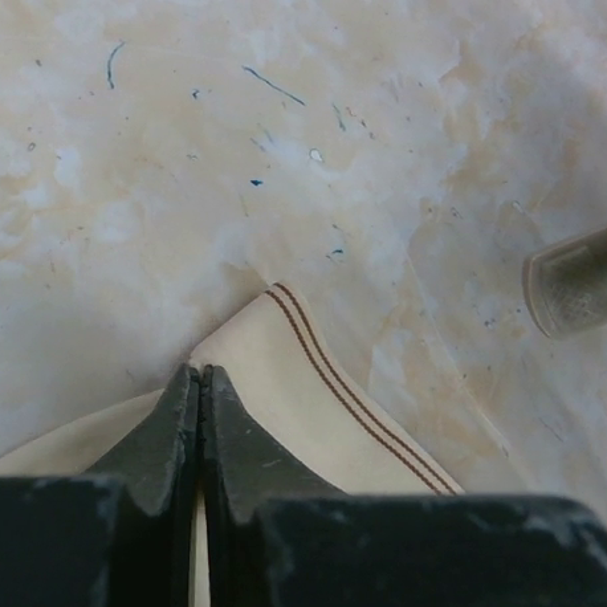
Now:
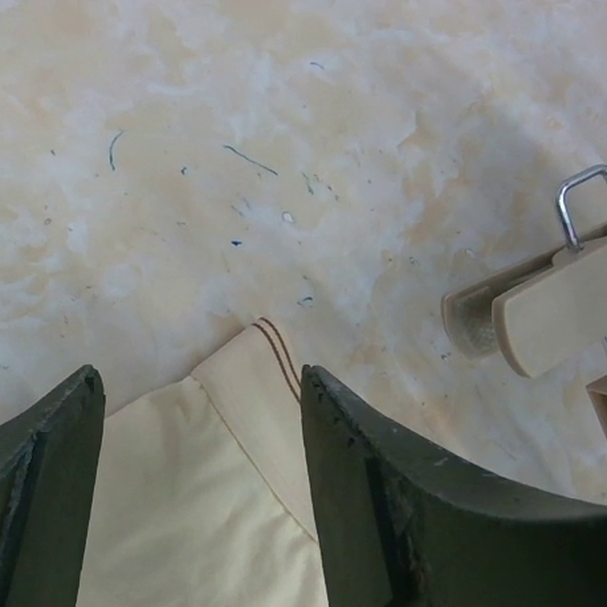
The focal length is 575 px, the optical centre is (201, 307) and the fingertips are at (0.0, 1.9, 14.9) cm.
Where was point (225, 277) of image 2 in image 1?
[244, 222]
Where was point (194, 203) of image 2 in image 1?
[207, 133]
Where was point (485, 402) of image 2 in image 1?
[531, 375]
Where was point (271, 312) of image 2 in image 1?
[295, 265]
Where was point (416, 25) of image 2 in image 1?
out of view
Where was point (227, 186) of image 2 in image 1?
[246, 115]
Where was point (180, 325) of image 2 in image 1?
[190, 277]
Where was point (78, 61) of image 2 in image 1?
out of view
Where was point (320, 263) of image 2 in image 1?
[352, 210]
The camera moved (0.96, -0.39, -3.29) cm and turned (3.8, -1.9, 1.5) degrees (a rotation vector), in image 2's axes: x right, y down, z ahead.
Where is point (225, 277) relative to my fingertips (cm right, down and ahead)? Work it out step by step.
Match in image 1: (244, 222)
Lens distortion: small
Corrected for the turn = (244, 222) rotated by (-3.8, 1.9, -1.5) degrees = (261, 259)
Disparity in x = 261 - 225 = 36 px
Pixels from centre = 261 - 201 = 60 px
Depth = (focal length * move right - pixels from centre * move ahead) / disparity = (575 * 0.96 - 60 * (-3.29)) / 36 = (552 - (-197.4)) / 36 = 749.4 / 36 = 20.8 cm
Right of the camera = (x - centre x) * depth / focal length = (225 - 201) * 20.8 / 575 = 0.9 cm
Down from the camera = (y - centre y) * depth / focal length = (277 - 307) * 20.8 / 575 = -1.1 cm
Offset = (right, down, depth) - fingertips = (0.9, -1.1, 20.8) - (0.0, 1.9, 14.9) = (0.9, -3.0, 5.9) cm
Between the fingers? no
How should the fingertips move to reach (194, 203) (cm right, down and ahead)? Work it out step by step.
Match in image 1: (207, 133)
Lens distortion: small
Corrected for the turn = (207, 133) rotated by (-3.8, 1.9, -1.5) degrees = (222, 173)
Disparity in y = 173 - 203 = -30 px
Pixels from centre = 173 - 307 = -134 px
Depth = (focal length * move down - pixels from centre * move ahead) / disparity = (575 * (-0.39) - (-134) * (-3.29)) / (-30) = (-224.25 - 440.86) / (-30) = -665.11 / (-30) = 22.2 cm
Right of the camera = (x - centre x) * depth / focal length = (194 - 201) * 22.2 / 575 = -0.3 cm
Down from the camera = (y - centre y) * depth / focal length = (203 - 307) * 22.2 / 575 = -4.0 cm
Offset = (right, down, depth) - fingertips = (-0.3, -4.0, 22.2) - (0.0, 1.9, 14.9) = (-0.3, -5.9, 7.3) cm
Between the fingers? no
